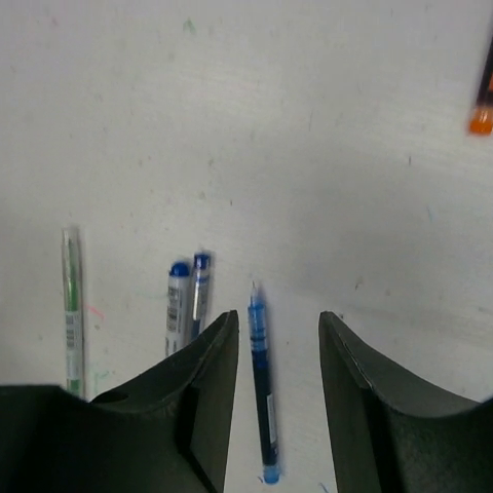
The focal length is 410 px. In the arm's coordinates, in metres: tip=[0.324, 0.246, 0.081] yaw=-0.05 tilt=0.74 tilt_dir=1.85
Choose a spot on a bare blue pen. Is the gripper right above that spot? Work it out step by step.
Bare blue pen: at (264, 390)
Where the gripper would land: (315, 264)
Error right in the image ~ -0.026 m
Error up in the image ~ -0.073 m
Image right, in the arm's axes = (cos(yaw), sin(yaw)) = (cos(-0.05), sin(-0.05)) = (0.999, -0.050)
Image up, in the arm's axes = (-sin(yaw), cos(yaw)) = (0.050, 0.999)
Move = error right * image right + error up * image up = -0.026 * (0.999, -0.050) + (-0.073) * (0.050, 0.999) = (-0.030, -0.072) m
New position = tip + move = (0.324, 0.246) + (-0.030, -0.072) = (0.294, 0.174) m
Length of the move = sqrt((-0.030)**2 + (-0.072)**2) = 0.078 m
Lined up (within 0.02 m)? 0.078 >= 0.02, so no
